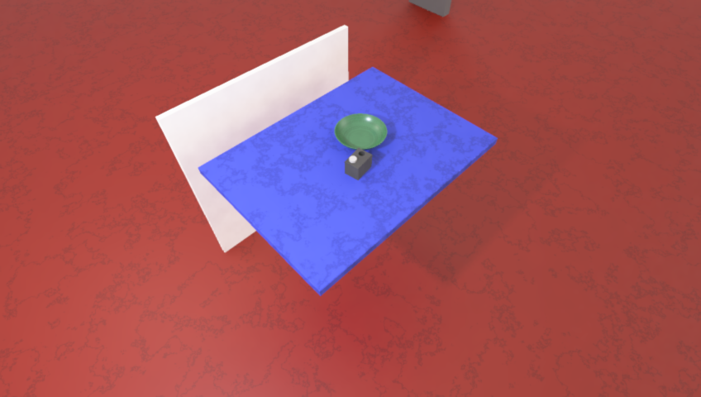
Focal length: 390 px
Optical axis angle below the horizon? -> ~52 deg
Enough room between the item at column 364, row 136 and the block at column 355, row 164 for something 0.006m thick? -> Yes
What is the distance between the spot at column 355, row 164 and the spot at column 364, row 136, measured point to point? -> ~0.179m
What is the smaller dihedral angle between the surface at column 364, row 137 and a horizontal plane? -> ~0 deg
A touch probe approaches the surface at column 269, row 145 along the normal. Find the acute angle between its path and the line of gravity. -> ~0 deg
